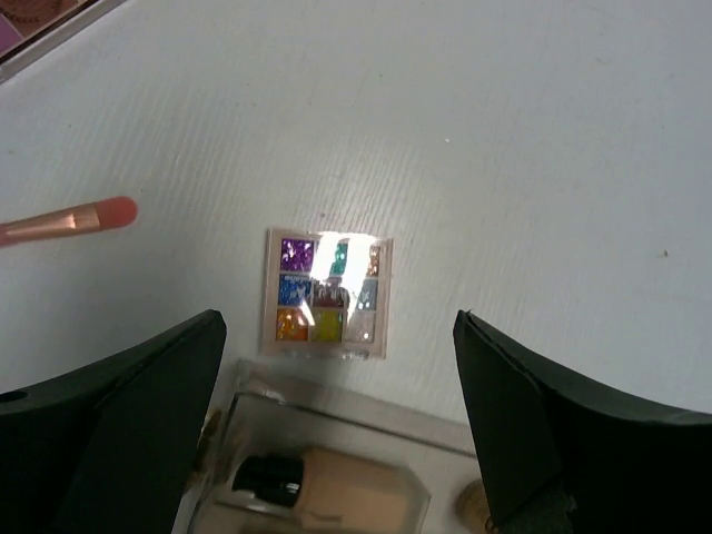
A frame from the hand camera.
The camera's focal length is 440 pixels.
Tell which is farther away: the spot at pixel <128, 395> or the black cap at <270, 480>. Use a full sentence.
Comparing the black cap at <270, 480> and the spot at pixel <128, 395>, the more distant object is the black cap at <270, 480>.
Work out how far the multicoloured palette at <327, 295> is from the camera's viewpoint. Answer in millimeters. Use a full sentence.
Seen from the camera, the multicoloured palette at <327, 295> lies at a depth of 248 millimeters.
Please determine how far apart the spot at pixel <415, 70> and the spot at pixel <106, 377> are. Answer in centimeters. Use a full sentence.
As the crow flies, the spot at pixel <415, 70> to the spot at pixel <106, 377> is 24.1 centimeters.
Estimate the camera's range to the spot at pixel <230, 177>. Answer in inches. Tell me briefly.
The depth of the spot at pixel <230, 177> is 9.4 inches.
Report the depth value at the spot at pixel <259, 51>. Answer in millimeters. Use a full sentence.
The distance from the camera to the spot at pixel <259, 51> is 241 millimeters.
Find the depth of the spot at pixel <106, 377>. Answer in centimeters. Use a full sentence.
The camera is separated from the spot at pixel <106, 377> by 8.7 centimeters.
